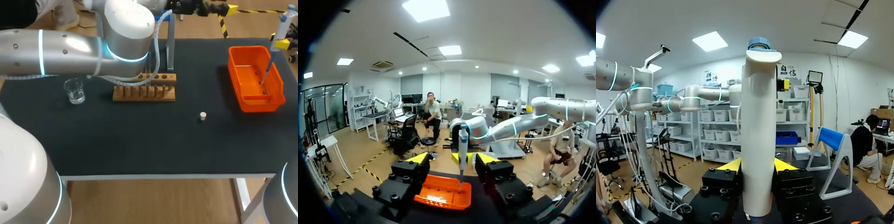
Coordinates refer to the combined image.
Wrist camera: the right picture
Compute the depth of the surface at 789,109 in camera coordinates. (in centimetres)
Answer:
~202.6 centimetres
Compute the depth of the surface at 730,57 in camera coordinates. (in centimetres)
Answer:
~299.2 centimetres
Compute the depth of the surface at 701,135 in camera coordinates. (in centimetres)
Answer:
~288.2 centimetres
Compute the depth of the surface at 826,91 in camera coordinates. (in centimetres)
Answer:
~230.9 centimetres
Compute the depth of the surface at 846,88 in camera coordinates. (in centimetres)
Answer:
~214.3 centimetres
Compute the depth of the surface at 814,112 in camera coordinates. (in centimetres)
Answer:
~233.9 centimetres
